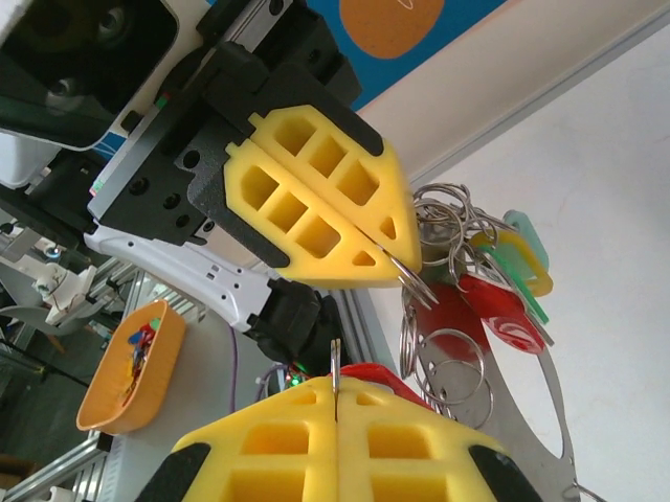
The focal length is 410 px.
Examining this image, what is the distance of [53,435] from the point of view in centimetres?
248.0

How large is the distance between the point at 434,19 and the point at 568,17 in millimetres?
230

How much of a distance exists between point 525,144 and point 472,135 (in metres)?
0.148

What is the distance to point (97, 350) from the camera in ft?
9.469

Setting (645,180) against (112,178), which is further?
(645,180)

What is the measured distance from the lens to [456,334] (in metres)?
0.136

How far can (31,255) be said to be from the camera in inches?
46.96

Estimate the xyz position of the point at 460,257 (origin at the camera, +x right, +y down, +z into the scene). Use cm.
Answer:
(4.2, 0.2, 13.7)

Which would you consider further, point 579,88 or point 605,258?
point 579,88

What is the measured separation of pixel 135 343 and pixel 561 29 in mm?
974

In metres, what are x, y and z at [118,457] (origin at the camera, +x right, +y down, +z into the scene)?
(-0.364, 0.351, 0.692)

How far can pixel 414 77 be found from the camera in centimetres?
66.3

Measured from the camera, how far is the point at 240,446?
6.4 cm

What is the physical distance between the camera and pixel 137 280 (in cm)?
113.5

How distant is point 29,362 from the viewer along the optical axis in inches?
112.23

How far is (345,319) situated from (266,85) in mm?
490

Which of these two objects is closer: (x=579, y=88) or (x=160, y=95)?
(x=160, y=95)

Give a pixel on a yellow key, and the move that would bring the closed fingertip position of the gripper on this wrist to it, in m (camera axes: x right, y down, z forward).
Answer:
(537,276), offset (0.070, -0.025, 0.050)

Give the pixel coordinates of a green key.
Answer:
[527,235]
